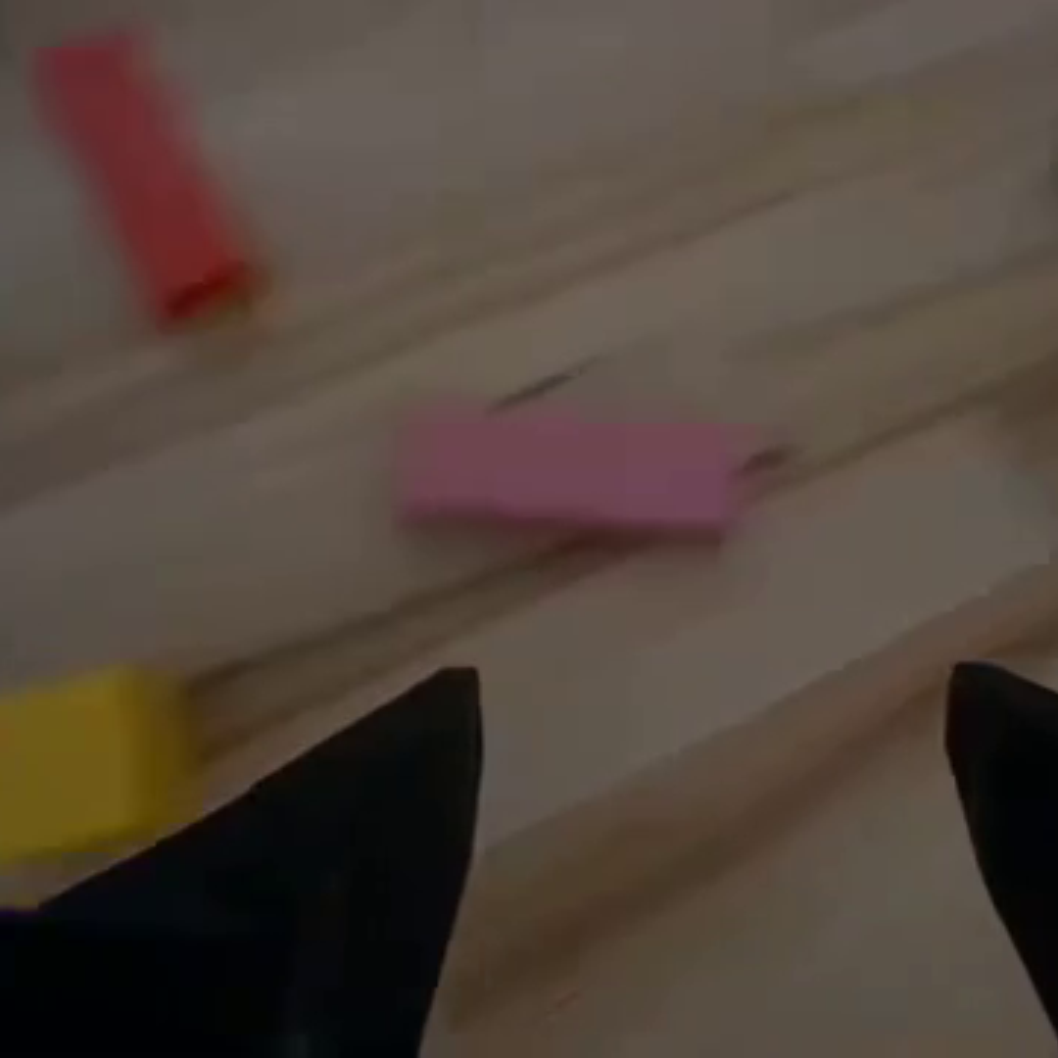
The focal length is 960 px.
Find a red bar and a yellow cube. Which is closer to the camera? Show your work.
Red bar: at (145, 171), depth ≈ 22.3 cm
Yellow cube: at (72, 762), depth ≈ 17.2 cm
Comparison: 17.2 < 22.3
Answer: yellow cube
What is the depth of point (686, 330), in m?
0.241
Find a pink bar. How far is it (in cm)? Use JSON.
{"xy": [580, 471], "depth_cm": 21.4}
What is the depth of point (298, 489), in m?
0.220
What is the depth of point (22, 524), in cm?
21.1
